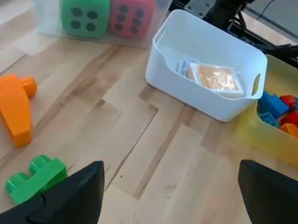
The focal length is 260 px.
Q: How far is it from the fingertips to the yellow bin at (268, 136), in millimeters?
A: Something like 358 millimeters.
